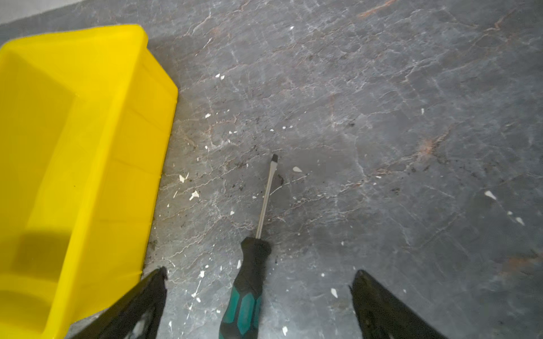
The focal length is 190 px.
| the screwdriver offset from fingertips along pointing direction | 0.7 in. |
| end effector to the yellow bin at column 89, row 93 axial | 8.2 in. |
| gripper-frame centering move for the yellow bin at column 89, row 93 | Left by 8.8 in, then up by 2.3 in. |
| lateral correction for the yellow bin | Left. |
